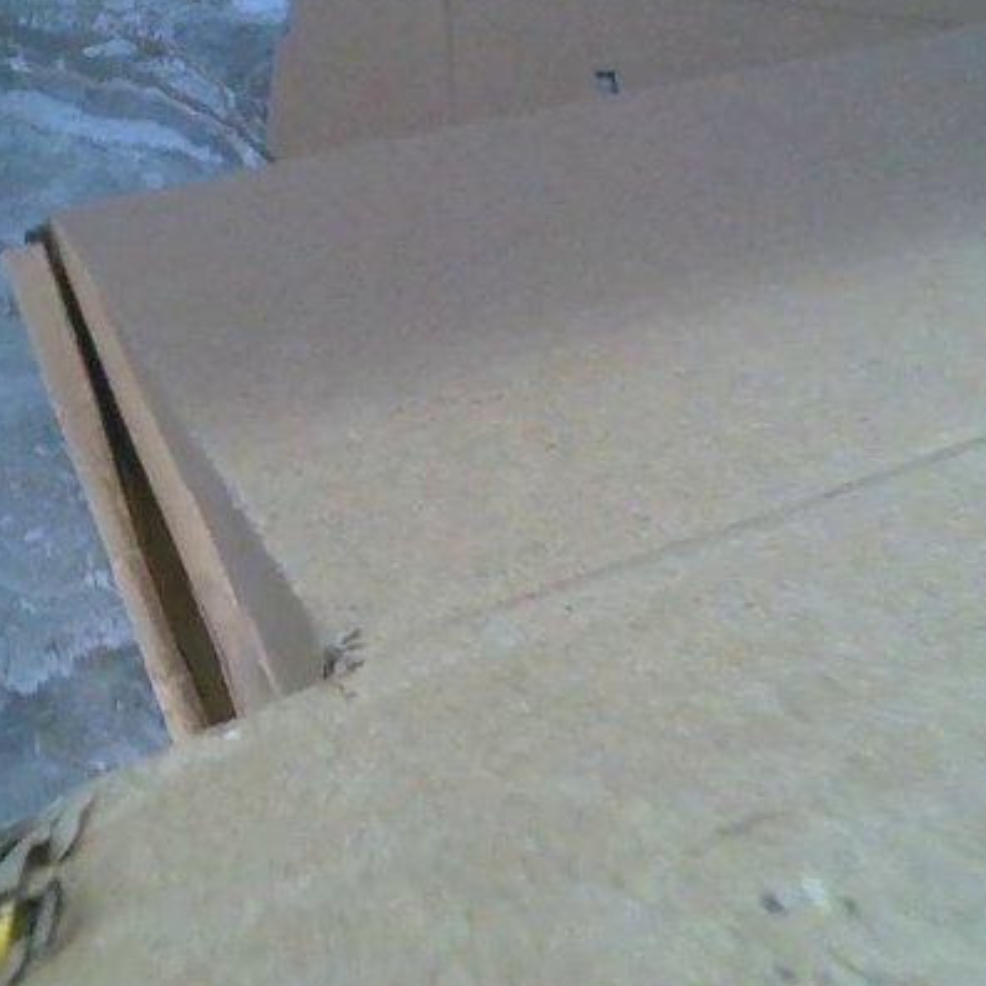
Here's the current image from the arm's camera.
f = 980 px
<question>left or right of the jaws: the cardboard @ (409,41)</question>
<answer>Going by the photo, right.</answer>
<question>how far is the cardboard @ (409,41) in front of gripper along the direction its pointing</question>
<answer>28.9 cm.</answer>
